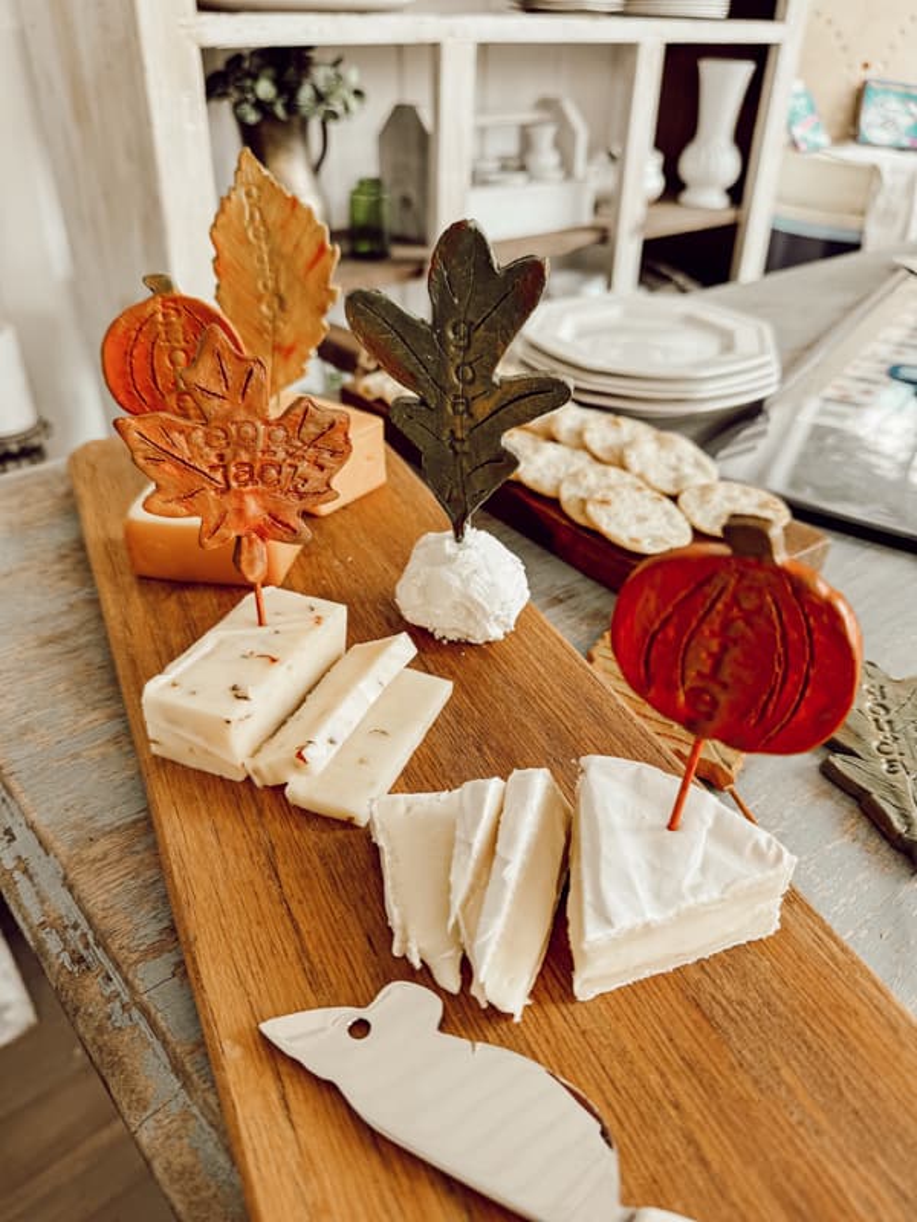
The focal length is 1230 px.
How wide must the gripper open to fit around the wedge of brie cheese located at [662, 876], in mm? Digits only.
52
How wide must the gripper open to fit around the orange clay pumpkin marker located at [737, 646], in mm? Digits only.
59
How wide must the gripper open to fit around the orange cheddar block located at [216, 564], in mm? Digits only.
54
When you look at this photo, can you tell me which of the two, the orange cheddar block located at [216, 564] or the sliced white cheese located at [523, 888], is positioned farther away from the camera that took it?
orange cheddar block
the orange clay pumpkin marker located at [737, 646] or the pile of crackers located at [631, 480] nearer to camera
orange clay pumpkin marker
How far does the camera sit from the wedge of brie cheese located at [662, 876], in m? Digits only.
0.293
